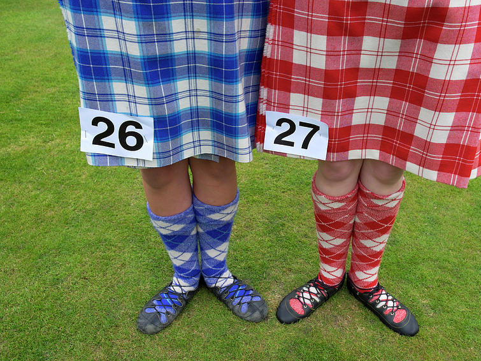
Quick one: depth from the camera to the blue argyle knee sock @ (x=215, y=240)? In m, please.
Approximately 1.52 meters
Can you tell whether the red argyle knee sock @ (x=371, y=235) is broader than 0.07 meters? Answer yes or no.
Yes
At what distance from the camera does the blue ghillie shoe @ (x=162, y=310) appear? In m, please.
Approximately 1.56 meters
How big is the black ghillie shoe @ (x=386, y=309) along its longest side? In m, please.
Approximately 0.25 meters
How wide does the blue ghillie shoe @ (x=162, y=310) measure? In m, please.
Approximately 0.09 meters
